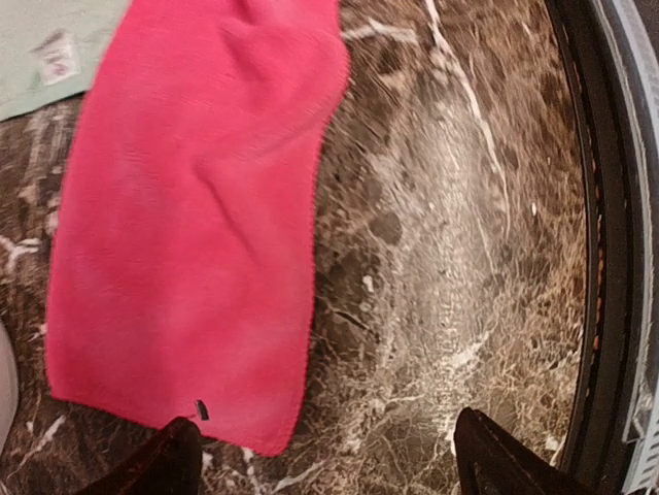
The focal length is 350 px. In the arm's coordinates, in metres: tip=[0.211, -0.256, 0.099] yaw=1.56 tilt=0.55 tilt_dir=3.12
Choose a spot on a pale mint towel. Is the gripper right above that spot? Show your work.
Pale mint towel: pixel (54, 40)
Where the gripper would land: (326, 377)
Gap right in the image ≈ -0.183 m
Gap up in the image ≈ 0.207 m
Image right, in the arm's axes = (cos(yaw), sin(yaw)) = (cos(1.56), sin(1.56)) = (0.011, 1.000)
Image up, in the arm's axes = (-sin(yaw), cos(yaw)) = (-1.000, 0.011)
Move = gap right * image right + gap up * image up = -0.183 * (0.011, 1.000) + 0.207 * (-1.000, 0.011) = (-0.209, -0.181) m
Goal = tip + move = (0.211, -0.256) + (-0.209, -0.181) = (0.002, -0.437) m
Distance to move = sqrt((-0.209)^2 + (-0.181)^2) = 0.276 m
Lined up (within 0.02 m)? 0.276 >= 0.02, so no
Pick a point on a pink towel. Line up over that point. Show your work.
Pink towel: pixel (181, 294)
Where the gripper would land: (326, 377)
Gap right in the image ≈ -0.072 m
Gap up in the image ≈ 0.041 m
Image right, in the arm's axes = (cos(yaw), sin(yaw)) = (cos(1.56), sin(1.56)) = (0.011, 1.000)
Image up, in the arm's axes = (-sin(yaw), cos(yaw)) = (-1.000, 0.011)
Move = gap right * image right + gap up * image up = -0.072 * (0.011, 1.000) + 0.041 * (-1.000, 0.011) = (-0.042, -0.072) m
Goal = tip + move = (0.211, -0.256) + (-0.042, -0.072) = (0.169, -0.328) m
Distance to move = sqrt((-0.042)^2 + (-0.072)^2) = 0.083 m
Lined up before moving (within 0.02 m)? 0.083 >= 0.02, so no
